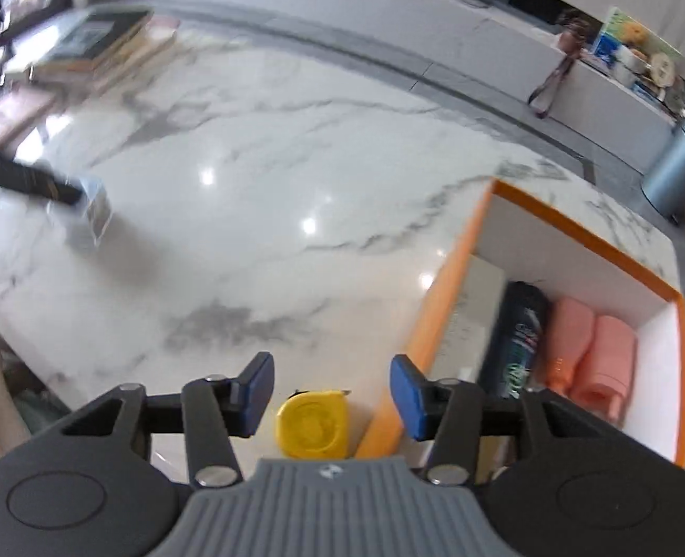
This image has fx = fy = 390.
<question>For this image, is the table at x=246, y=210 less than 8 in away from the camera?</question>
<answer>no</answer>
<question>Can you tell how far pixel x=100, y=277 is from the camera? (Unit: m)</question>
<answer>About 0.317 m.</answer>
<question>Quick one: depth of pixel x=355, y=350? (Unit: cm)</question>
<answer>Roughly 32.1 cm.</answer>
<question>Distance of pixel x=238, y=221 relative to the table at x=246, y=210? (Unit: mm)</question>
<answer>roughly 17 mm</answer>
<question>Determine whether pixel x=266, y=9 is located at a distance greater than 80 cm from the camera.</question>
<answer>yes</answer>
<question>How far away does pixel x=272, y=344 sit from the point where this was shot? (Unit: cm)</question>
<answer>The camera is 31.3 cm from pixel x=272, y=344.</answer>
